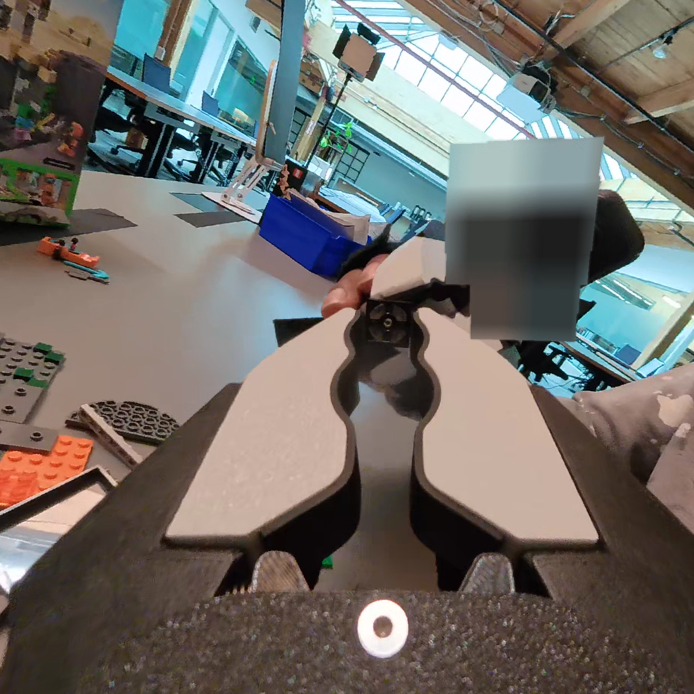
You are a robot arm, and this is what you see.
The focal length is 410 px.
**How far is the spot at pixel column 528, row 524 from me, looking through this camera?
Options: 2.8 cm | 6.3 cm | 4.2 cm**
6.3 cm

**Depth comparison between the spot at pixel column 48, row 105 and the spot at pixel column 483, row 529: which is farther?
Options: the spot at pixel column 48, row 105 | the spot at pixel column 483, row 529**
the spot at pixel column 48, row 105

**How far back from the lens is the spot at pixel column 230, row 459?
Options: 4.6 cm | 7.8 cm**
7.8 cm

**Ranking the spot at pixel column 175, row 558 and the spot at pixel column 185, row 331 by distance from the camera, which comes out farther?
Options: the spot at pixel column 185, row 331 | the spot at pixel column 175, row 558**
the spot at pixel column 185, row 331

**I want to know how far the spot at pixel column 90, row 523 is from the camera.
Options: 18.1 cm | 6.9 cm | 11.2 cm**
6.9 cm

